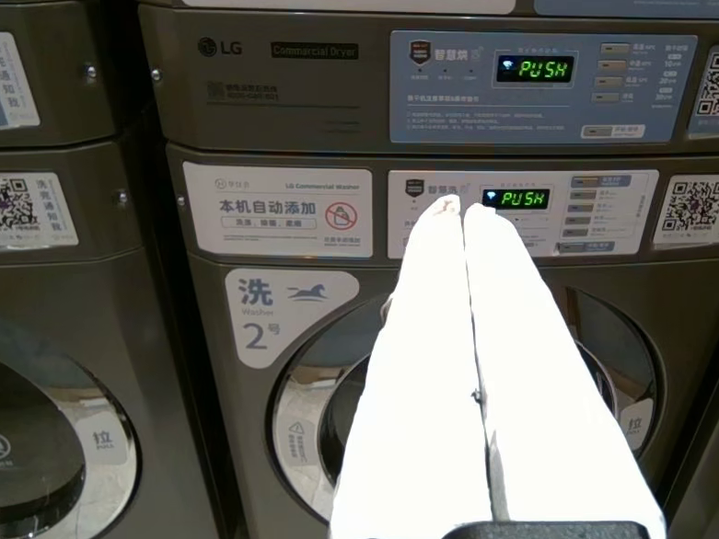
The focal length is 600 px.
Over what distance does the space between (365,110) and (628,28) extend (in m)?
0.246

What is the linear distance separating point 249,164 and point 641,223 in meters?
0.418

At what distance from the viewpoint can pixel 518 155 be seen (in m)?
0.584

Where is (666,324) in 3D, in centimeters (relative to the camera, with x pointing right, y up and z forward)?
(38.2, -6.8, 72.1)

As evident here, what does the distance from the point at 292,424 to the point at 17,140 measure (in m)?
0.463

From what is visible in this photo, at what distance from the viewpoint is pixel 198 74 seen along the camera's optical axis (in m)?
0.554

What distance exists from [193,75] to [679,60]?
0.445 metres

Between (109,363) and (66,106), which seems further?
(109,363)

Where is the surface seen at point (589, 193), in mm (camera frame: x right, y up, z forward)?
(239, 79, 608)

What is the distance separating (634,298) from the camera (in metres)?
0.693

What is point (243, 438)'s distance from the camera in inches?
33.55

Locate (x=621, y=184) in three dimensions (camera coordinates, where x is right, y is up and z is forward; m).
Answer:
(0.272, 0.088, 0.604)

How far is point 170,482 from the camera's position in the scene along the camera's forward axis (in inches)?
35.91

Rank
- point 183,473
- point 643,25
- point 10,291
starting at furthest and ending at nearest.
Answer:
point 183,473, point 10,291, point 643,25

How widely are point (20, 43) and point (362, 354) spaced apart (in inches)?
18.56

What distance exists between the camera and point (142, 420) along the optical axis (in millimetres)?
833

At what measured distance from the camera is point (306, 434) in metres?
0.824

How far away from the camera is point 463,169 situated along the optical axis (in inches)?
23.34

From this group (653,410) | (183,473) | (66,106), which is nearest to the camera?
(66,106)

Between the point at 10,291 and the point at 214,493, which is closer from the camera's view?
the point at 10,291

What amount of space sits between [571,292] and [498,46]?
1.007 feet

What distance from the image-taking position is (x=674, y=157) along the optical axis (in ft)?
1.932

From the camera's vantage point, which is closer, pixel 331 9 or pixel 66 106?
pixel 331 9
